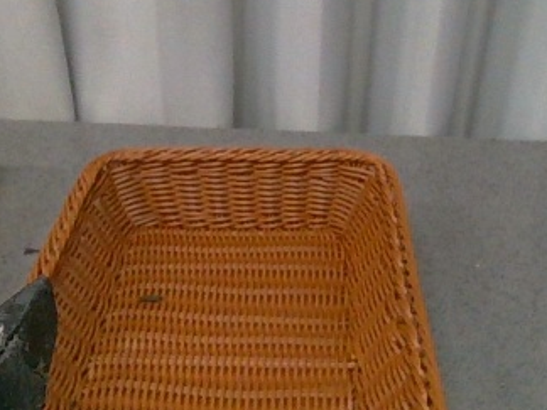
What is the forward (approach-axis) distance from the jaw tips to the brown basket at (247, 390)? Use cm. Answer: 20.5 cm
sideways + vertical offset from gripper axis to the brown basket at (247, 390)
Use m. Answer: Left 0.019 m / down 0.267 m
